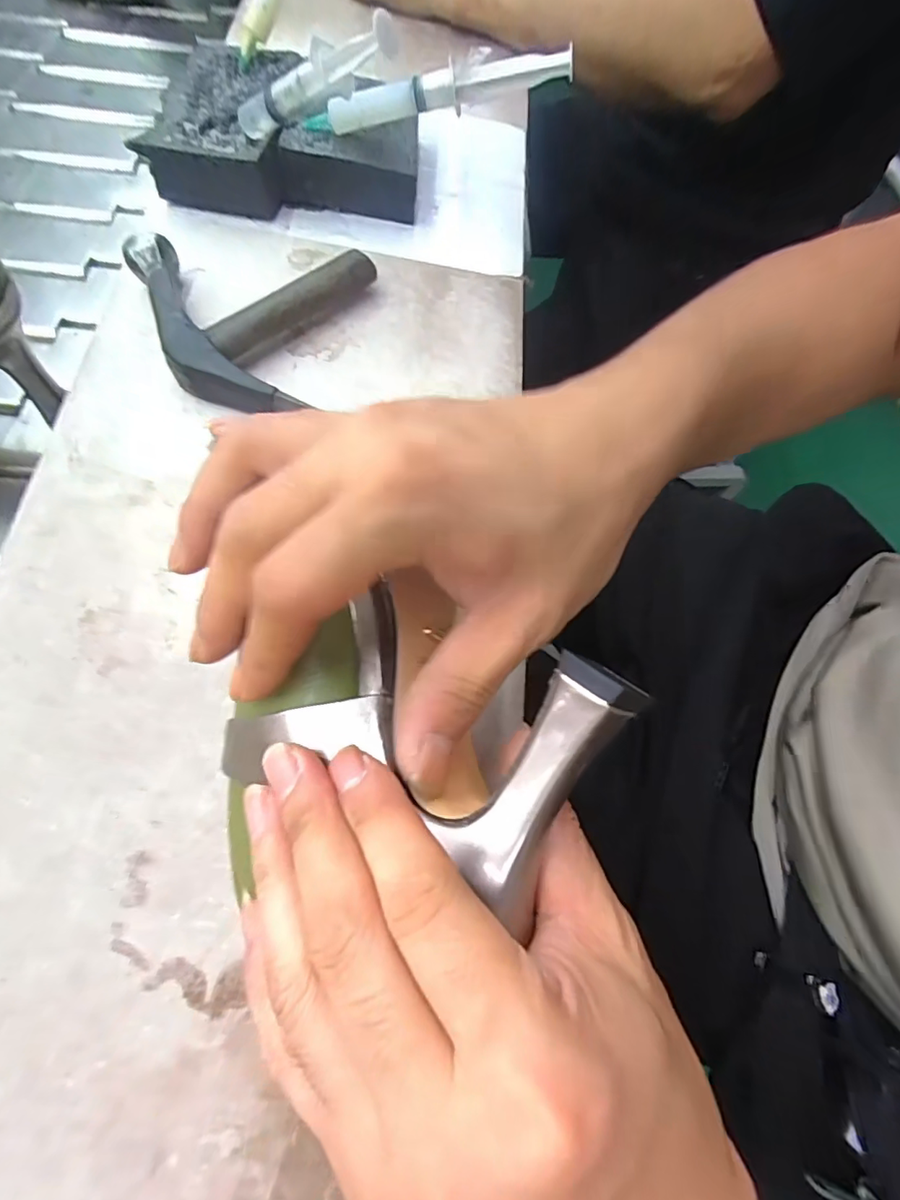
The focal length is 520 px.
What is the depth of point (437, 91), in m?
0.297
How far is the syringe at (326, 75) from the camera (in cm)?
28.5
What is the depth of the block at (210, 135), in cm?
35.1
